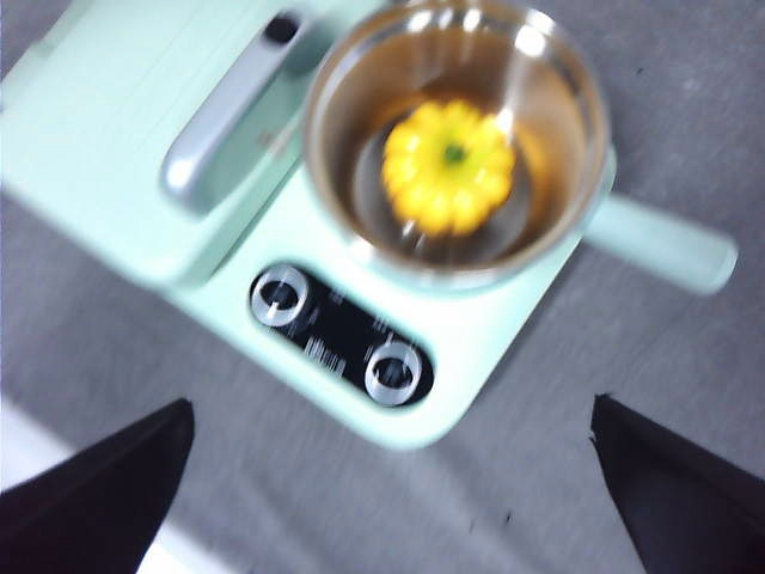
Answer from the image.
Prompt: How much space is there between your fingertips and the yellow pumpkin @ (450, 165)? Tell me briefly.
Response: approx 20.7 centimetres

